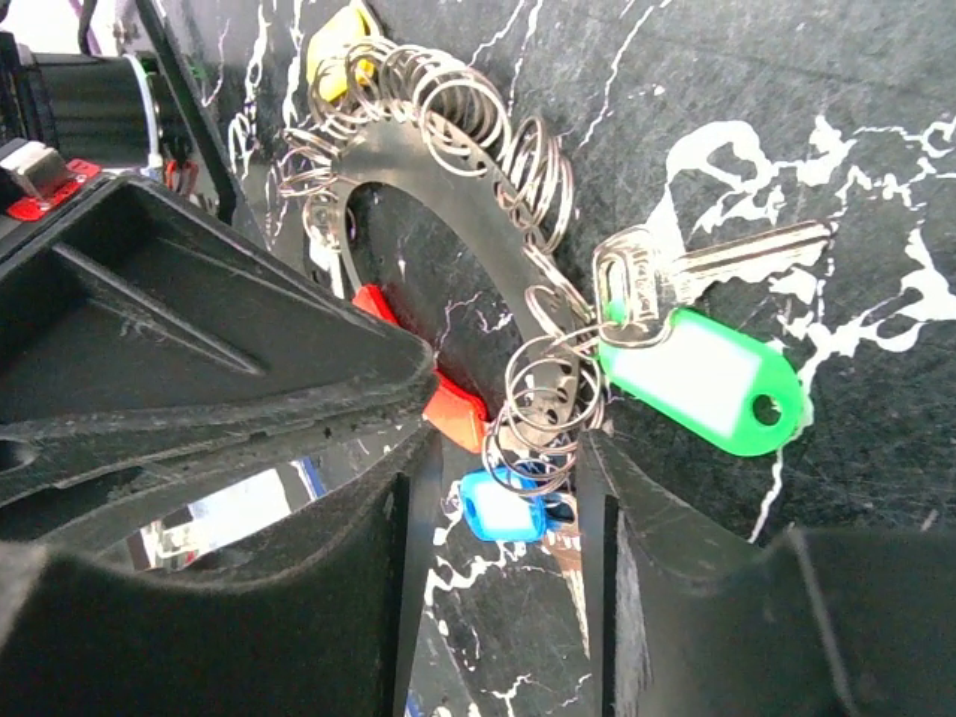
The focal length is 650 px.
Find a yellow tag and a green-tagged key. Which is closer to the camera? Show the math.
Yellow tag: pixel (338, 38), depth ≈ 21.0 cm
Green-tagged key: pixel (711, 377), depth ≈ 12.0 cm
Depths: 12.0 < 21.0
Closer: green-tagged key
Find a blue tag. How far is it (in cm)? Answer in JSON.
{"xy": [504, 516], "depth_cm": 19.4}
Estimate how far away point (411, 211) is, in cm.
20.3
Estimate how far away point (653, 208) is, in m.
0.132
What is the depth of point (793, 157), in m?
0.108
